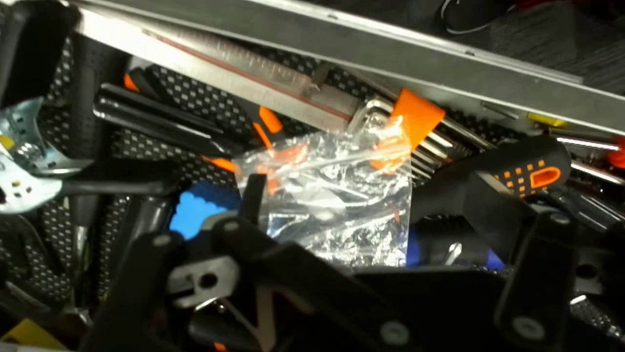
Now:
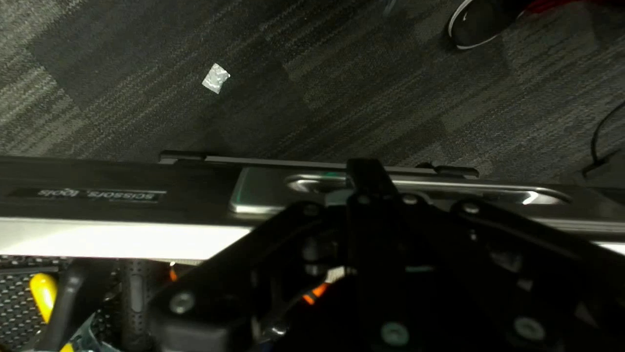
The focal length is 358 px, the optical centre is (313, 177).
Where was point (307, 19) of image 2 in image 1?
out of view
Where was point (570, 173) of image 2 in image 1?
hidden
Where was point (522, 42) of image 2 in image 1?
[508, 37]
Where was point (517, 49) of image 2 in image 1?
[503, 43]
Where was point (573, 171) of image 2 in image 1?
hidden
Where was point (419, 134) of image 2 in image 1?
hidden
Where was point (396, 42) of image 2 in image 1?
[390, 15]
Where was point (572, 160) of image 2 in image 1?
hidden
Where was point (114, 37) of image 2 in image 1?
out of view
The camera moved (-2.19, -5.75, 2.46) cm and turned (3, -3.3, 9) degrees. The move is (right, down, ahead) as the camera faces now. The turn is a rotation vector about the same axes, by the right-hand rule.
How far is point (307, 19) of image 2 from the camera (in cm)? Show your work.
In image 1: out of view, so can't triangulate
Depth by eye ≈ 87.6 cm
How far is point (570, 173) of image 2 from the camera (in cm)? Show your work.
In image 1: hidden, so can't triangulate
Depth by eye ≈ 101.2 cm
